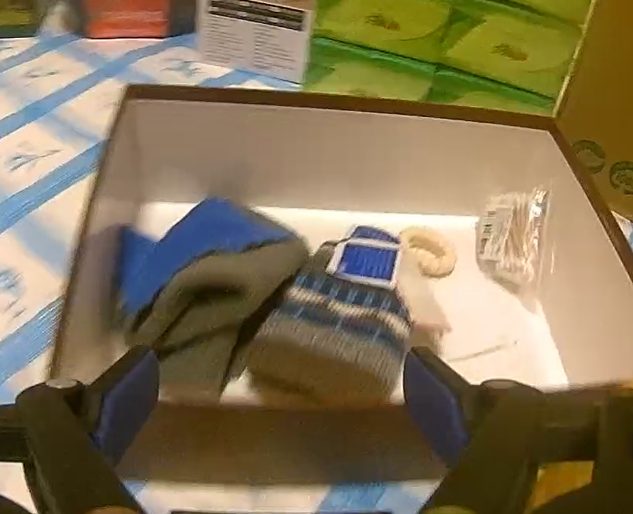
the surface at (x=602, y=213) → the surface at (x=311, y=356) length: 9 in.
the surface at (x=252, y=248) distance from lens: 15 in.
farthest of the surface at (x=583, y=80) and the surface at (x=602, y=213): The surface at (x=583, y=80).
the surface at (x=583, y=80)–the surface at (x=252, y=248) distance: 15 in.
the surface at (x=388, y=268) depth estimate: 16 in.
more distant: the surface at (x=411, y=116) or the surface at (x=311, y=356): The surface at (x=411, y=116).
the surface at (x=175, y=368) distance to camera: 14 in.
